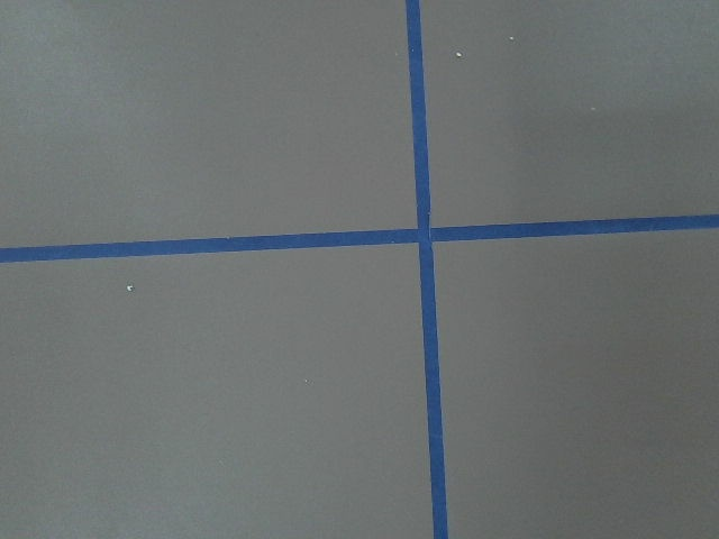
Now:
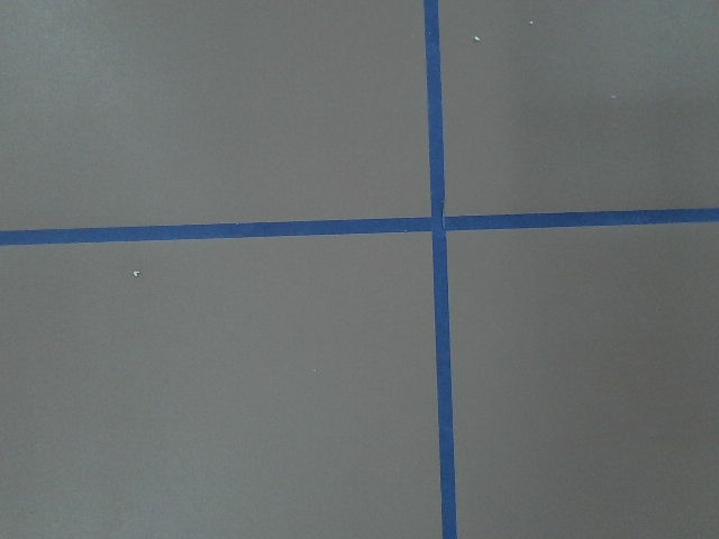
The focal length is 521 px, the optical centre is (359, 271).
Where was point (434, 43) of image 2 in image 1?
[417, 59]
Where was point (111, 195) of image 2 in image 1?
[105, 213]
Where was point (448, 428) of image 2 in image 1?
[438, 435]
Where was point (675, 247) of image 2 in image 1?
[656, 254]
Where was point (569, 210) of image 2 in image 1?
[551, 220]
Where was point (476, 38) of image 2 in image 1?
[458, 55]
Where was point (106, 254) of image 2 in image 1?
[100, 270]
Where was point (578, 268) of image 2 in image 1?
[561, 277]
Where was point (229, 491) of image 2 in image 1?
[224, 500]
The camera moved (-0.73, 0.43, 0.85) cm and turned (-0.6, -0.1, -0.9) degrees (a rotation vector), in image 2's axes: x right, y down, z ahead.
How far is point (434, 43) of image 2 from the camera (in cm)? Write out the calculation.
Same point in image 1: (417, 59)
Lens distortion: small
Without the rotation = (417, 59) rotated by (0.6, 0.1, 0.9) degrees = (422, 54)
Disparity in x = 422 - 434 = -12 px
Pixels from centre = 422 - 359 = 63 px
Depth = (focal length * move right - pixels from centre * move ahead) / disparity = (521 * (-0.73) - 63 * 0.85) / (-12) = (-380.33 - 53.55) / (-12) = -433.88 / (-12) = 36.2 cm
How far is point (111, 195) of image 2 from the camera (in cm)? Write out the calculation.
Same point in image 1: (105, 213)
Lens distortion: small
Without the rotation = (105, 213) rotated by (0.6, 0.1, 0.9) degrees = (107, 204)
Disparity in y = 204 - 195 = 9 px, too small to triangulate
Depth by eye: about 36.4 cm
